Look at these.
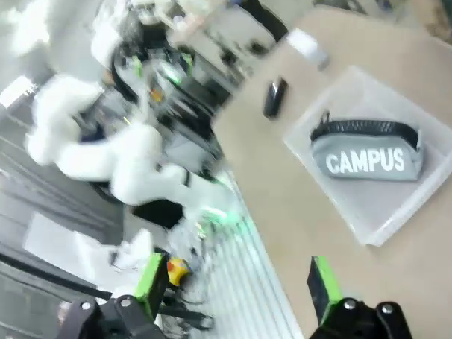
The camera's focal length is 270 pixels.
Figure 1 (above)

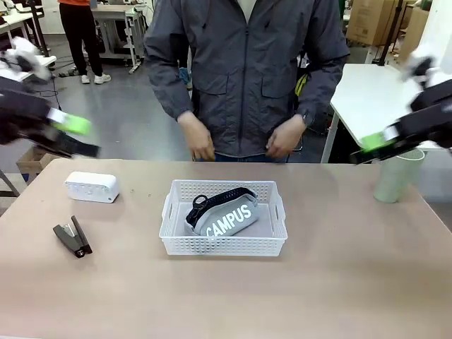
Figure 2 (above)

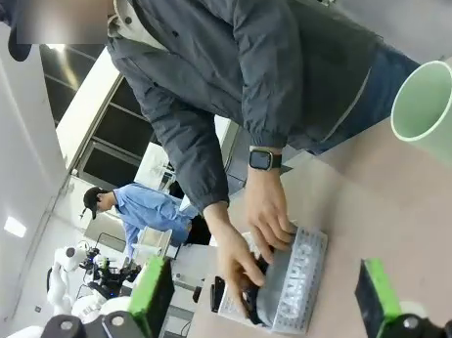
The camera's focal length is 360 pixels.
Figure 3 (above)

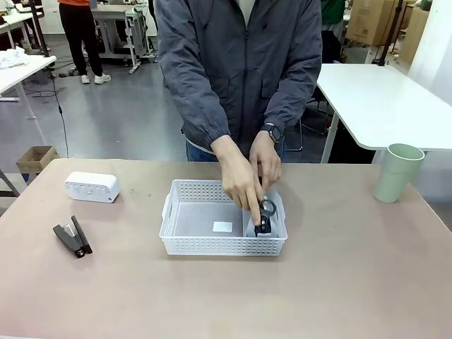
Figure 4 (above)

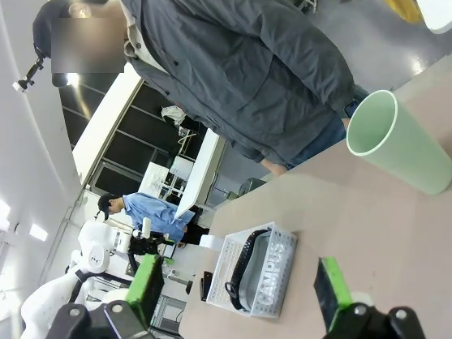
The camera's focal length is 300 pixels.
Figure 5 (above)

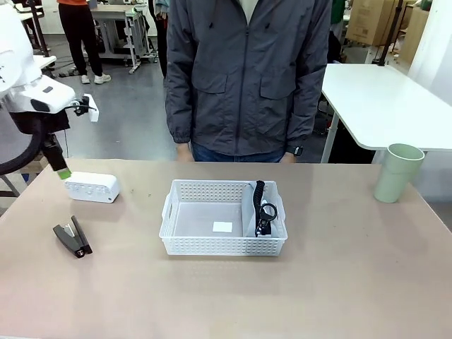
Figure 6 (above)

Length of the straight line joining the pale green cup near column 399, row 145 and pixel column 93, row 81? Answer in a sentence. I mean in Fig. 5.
I'd say 533.1 centimeters.
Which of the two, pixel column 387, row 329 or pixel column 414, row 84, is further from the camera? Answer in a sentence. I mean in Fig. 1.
It would be pixel column 414, row 84.
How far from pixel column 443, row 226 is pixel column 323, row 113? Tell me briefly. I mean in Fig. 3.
Straight line: 39.7 centimeters.
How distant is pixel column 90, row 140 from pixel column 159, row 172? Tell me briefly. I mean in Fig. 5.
About 187.0 centimeters, straight-line.
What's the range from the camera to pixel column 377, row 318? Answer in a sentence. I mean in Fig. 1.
I'd say 8.2 centimeters.
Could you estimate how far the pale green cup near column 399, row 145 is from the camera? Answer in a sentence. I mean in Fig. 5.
The camera is 29.9 centimeters from the pale green cup near column 399, row 145.
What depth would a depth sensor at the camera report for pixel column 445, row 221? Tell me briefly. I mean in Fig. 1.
Close to 29.4 centimeters.
